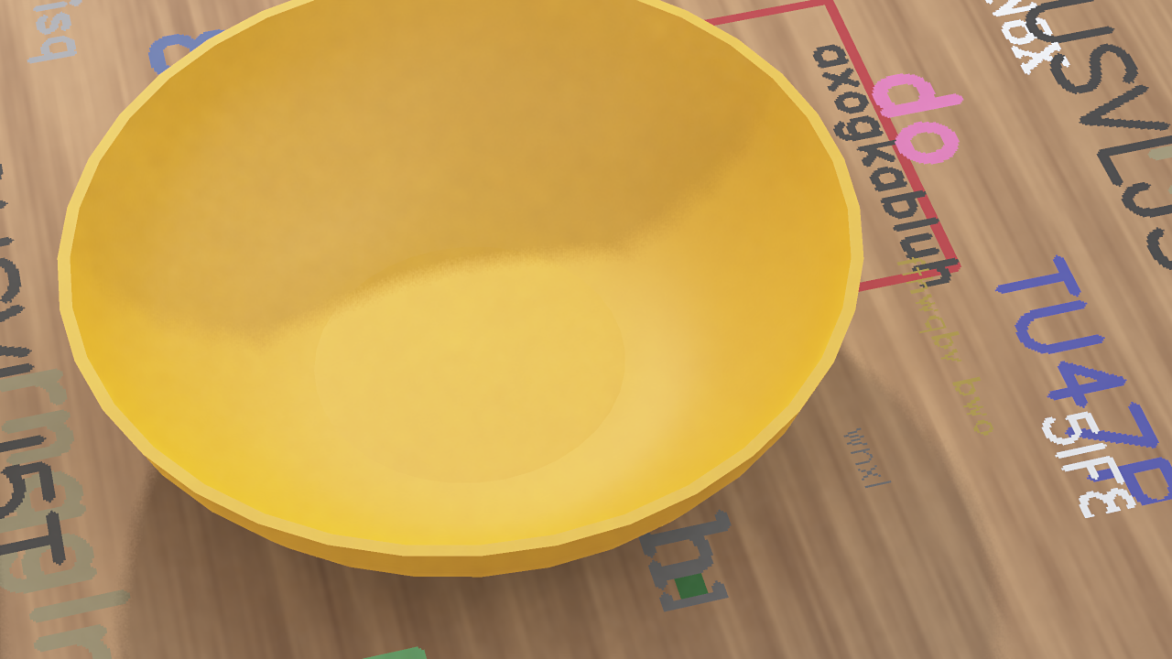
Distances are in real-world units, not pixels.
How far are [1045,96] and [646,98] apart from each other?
120 mm

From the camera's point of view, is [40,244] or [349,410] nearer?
[349,410]

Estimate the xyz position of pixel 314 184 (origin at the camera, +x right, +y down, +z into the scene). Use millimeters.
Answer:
(-72, -38, 705)

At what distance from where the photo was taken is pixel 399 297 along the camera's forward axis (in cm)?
69.2

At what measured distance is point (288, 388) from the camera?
2.202ft

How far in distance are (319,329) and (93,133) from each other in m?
0.103

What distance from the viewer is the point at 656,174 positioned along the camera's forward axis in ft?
2.302

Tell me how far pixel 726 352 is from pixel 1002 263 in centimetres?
8.6

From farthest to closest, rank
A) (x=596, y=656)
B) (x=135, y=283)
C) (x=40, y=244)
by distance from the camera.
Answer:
(x=40, y=244) > (x=135, y=283) > (x=596, y=656)

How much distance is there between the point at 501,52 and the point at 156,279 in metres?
0.114

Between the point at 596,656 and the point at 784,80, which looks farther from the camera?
the point at 784,80

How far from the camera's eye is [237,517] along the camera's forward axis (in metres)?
0.591

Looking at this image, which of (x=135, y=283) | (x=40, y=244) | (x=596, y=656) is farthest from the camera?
(x=40, y=244)

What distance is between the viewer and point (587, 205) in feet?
2.319

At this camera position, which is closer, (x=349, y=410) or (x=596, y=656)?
(x=596, y=656)

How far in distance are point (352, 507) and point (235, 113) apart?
0.387 ft

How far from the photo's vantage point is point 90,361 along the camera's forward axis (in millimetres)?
617

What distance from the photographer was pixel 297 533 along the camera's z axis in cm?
58.3

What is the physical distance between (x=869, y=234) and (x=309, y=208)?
0.149 metres

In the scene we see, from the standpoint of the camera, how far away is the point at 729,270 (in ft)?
2.235

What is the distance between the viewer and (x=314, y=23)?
0.701 m

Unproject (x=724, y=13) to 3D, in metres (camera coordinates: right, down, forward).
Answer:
(0.040, -0.091, 0.769)

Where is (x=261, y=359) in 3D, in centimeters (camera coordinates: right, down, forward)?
(-8.3, 0.8, 67.7)
